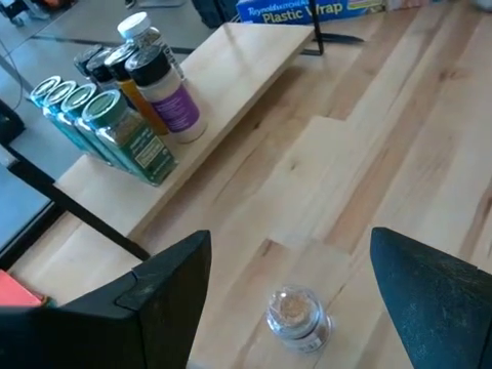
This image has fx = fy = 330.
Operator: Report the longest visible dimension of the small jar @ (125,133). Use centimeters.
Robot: 11.0 centimeters
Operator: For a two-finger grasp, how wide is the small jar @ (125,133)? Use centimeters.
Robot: 4.3 centimeters
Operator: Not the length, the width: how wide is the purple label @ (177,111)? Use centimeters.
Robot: 4.0 centimeters
